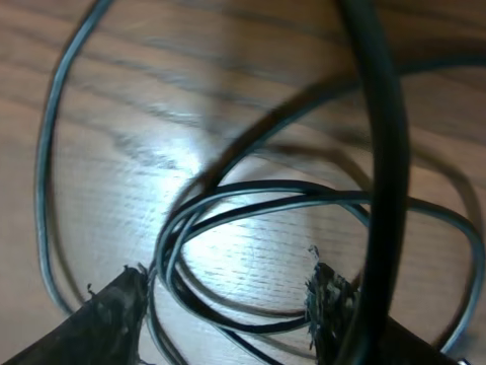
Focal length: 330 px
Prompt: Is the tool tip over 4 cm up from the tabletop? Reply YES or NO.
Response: YES

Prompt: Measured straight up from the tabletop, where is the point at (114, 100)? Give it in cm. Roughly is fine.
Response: 0 cm

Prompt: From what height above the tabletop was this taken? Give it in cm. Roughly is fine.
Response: 12 cm

